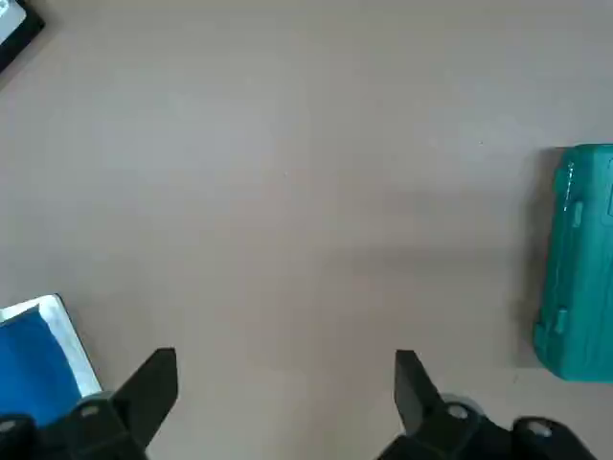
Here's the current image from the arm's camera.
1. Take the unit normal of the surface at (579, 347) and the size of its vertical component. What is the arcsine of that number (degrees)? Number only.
86
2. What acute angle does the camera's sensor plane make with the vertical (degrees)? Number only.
80
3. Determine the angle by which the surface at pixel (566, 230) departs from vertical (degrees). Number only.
8
